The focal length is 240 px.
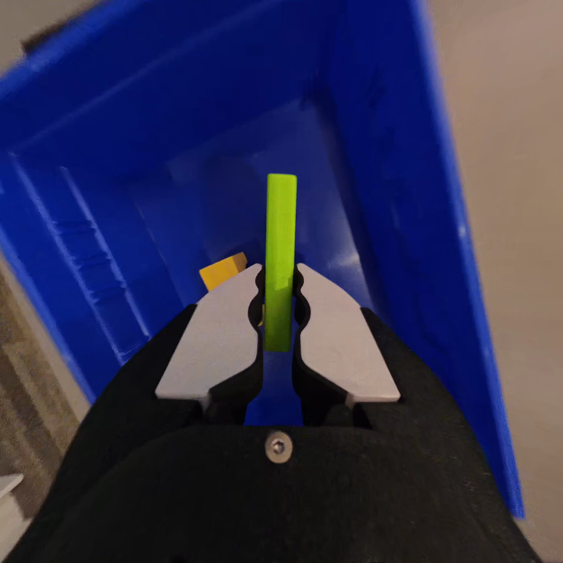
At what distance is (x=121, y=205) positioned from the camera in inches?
7.71

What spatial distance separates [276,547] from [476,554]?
0.032 metres

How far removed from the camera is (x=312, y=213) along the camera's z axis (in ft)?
0.641

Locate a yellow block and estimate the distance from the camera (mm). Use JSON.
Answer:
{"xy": [224, 269], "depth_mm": 184}

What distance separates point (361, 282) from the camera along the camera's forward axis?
20.4cm

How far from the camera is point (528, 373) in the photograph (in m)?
0.204

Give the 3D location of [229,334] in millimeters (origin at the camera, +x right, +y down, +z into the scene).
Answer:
(-18, 18, 82)

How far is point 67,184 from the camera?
160mm

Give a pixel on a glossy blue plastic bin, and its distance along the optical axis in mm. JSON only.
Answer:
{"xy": [122, 182], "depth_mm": 203}

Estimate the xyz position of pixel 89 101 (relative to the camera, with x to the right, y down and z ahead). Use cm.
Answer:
(-9.9, -9.3, 12.2)

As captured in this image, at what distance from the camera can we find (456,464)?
0.051m

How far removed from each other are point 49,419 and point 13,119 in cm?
190.0

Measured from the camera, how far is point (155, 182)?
0.677ft

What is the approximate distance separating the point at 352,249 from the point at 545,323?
0.168 m

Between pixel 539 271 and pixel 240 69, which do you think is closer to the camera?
pixel 240 69

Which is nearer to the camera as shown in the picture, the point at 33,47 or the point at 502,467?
the point at 502,467

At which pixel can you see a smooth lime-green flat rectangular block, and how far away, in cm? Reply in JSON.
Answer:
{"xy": [281, 259], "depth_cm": 12.0}

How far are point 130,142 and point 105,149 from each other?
0.017 meters

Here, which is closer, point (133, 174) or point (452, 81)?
point (452, 81)

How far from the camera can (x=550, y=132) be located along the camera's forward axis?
16.3 cm
